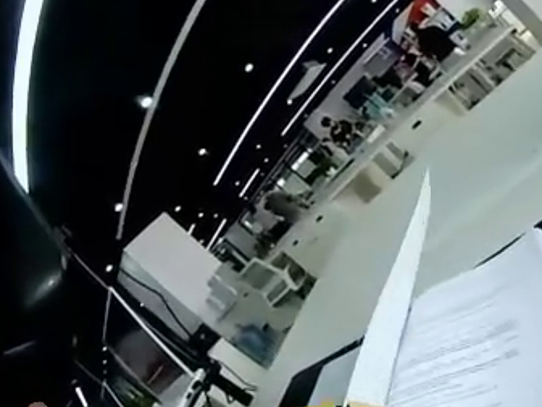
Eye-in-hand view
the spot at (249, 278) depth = 366.7 cm
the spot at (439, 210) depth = 52.5 cm
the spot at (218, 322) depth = 439.7 cm
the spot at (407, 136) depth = 224.3 cm
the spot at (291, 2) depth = 391.9 cm
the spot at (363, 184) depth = 320.6 cm
